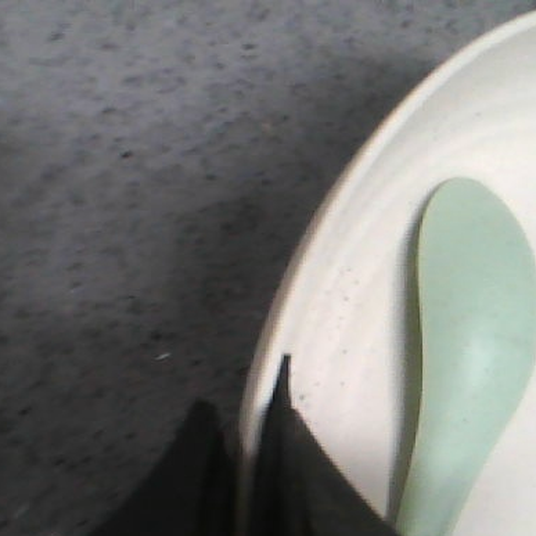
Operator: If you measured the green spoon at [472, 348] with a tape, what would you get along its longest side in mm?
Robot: About 86 mm.
